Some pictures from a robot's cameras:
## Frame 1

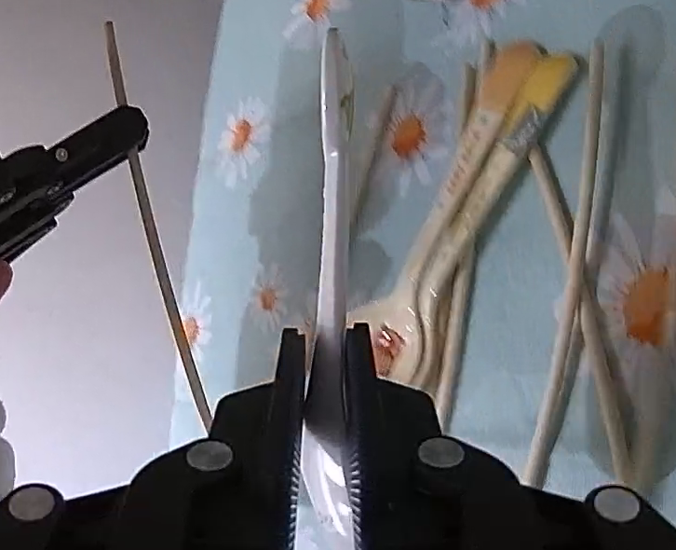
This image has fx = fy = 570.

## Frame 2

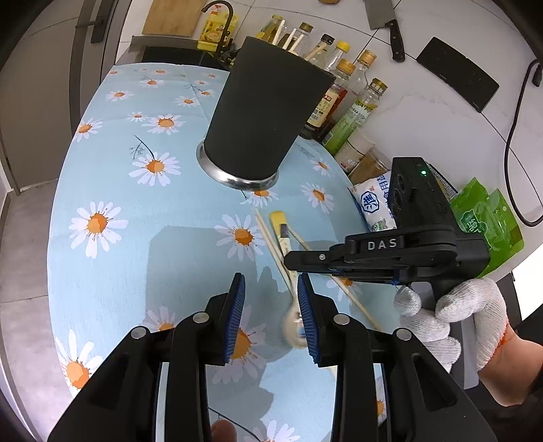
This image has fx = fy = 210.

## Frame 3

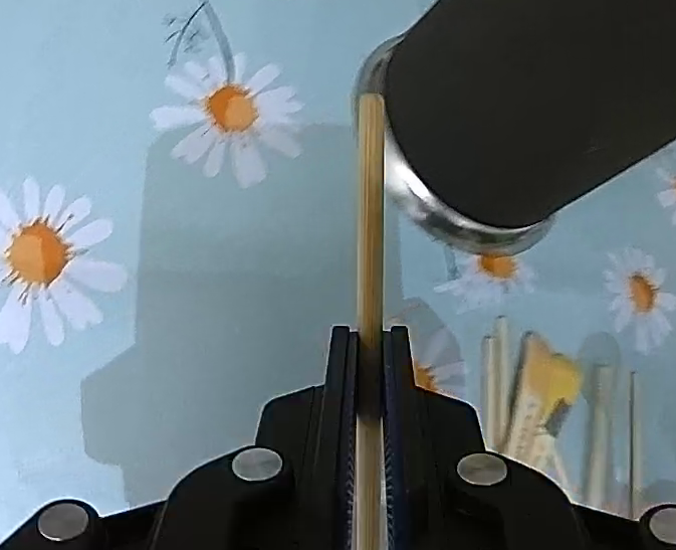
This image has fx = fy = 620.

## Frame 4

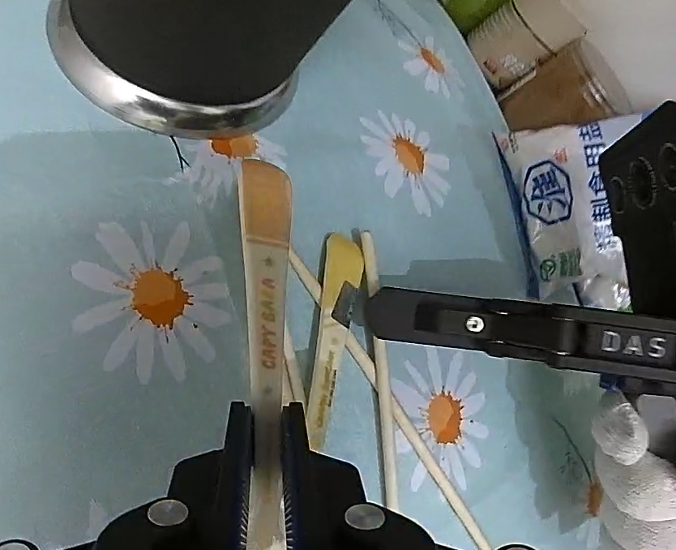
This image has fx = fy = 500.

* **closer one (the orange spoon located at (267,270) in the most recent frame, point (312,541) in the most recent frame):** point (312,541) in the most recent frame
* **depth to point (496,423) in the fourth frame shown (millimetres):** 235
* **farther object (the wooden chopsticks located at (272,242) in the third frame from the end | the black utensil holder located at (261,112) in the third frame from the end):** wooden chopsticks
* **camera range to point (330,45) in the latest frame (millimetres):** 258
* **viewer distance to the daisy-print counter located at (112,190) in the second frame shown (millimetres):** 168
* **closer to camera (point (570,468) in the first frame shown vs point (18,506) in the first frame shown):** point (18,506) in the first frame shown
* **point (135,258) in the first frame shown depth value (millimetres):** 1471
